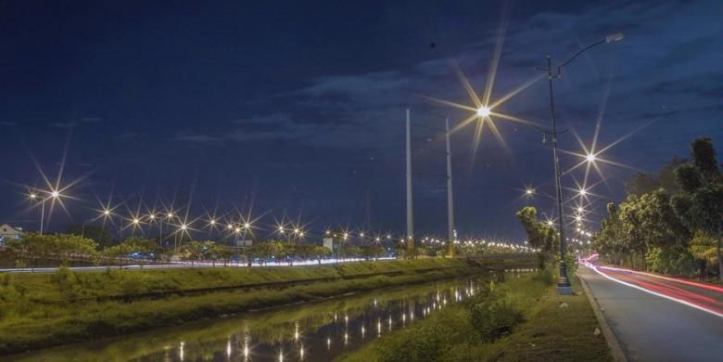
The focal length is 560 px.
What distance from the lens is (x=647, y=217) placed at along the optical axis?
58688 mm

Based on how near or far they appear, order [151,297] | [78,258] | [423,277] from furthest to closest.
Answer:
[423,277] > [78,258] > [151,297]

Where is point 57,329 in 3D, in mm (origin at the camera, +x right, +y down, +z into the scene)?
(-15050, 7353, 27656)

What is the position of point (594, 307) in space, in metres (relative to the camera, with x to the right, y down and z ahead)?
(9.64, 5.23, 23.14)

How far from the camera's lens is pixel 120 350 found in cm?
2606

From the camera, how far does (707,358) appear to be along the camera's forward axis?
12602 mm

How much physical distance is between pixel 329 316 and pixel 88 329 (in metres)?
15.5

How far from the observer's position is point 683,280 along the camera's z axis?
4775cm

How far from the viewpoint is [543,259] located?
62.5 meters

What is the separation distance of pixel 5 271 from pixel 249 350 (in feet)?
78.8

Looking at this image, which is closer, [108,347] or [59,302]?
[108,347]

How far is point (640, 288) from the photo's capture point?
3866cm

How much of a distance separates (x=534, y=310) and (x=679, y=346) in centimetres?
1019

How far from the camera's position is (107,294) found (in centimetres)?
3706

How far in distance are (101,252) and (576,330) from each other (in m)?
52.7

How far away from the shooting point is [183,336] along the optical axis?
99.7ft

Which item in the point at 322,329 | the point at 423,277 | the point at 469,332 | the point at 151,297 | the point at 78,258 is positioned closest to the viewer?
the point at 469,332

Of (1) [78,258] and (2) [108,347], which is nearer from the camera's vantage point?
(2) [108,347]

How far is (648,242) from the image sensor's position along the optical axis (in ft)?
206

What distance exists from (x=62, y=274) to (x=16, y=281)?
3.46m

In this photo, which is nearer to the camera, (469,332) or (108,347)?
(469,332)

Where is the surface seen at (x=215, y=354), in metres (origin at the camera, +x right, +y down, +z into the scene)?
(-6.47, 7.66, 24.80)

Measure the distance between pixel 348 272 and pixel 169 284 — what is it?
29.5 meters
